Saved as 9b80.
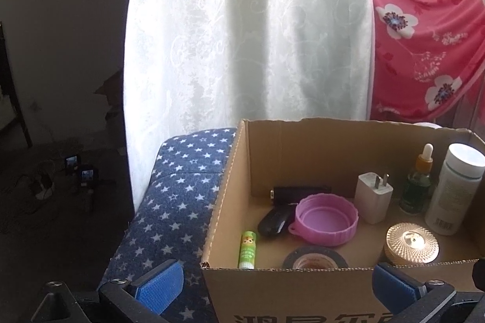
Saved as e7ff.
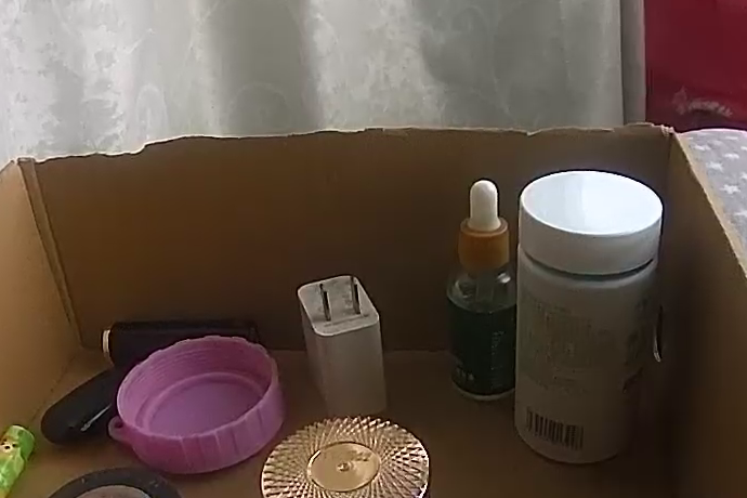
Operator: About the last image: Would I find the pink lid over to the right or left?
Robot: left
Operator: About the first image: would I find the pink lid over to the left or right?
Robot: right
